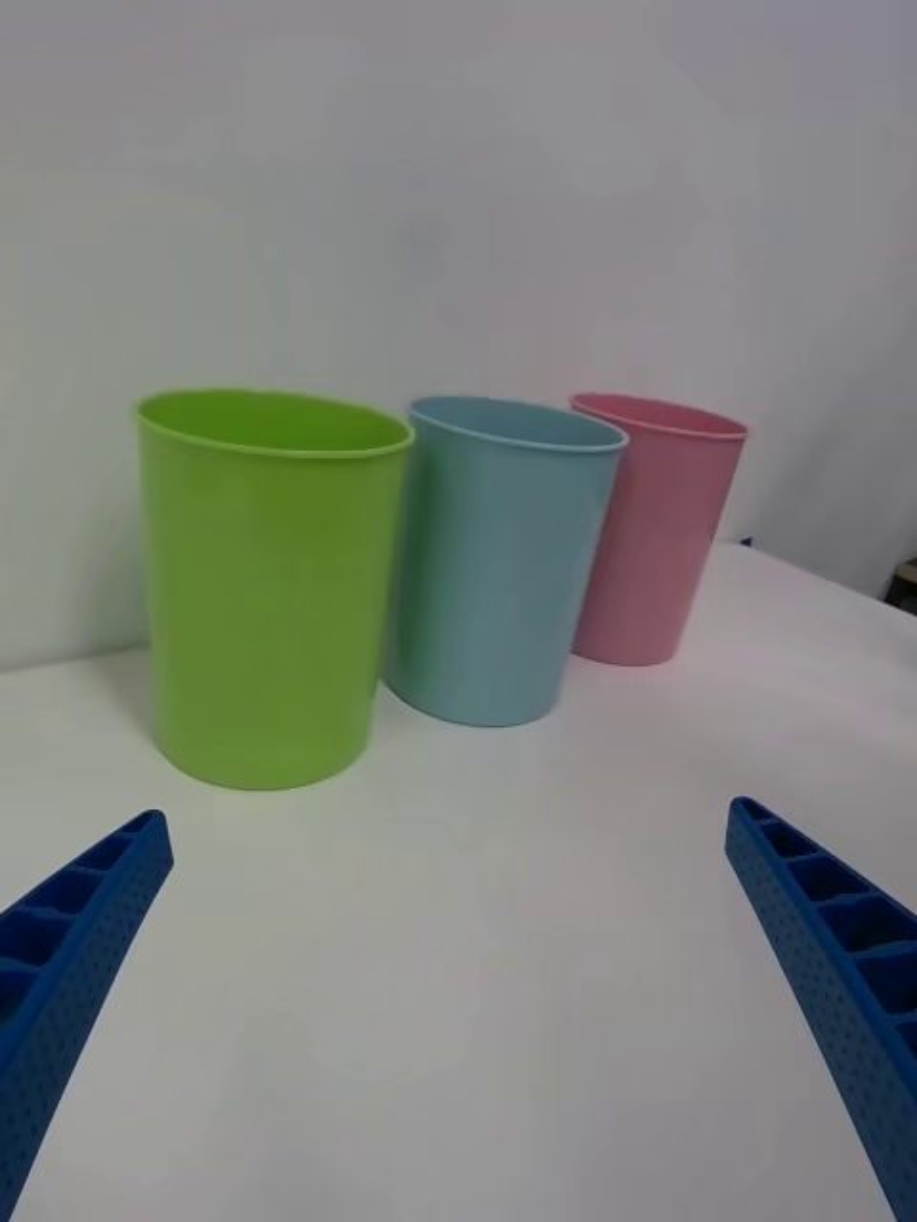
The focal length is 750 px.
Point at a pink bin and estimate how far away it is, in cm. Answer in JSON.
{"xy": [667, 503], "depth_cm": 59.4}
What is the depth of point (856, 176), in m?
0.865
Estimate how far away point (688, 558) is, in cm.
62.8
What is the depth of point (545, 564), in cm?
50.4
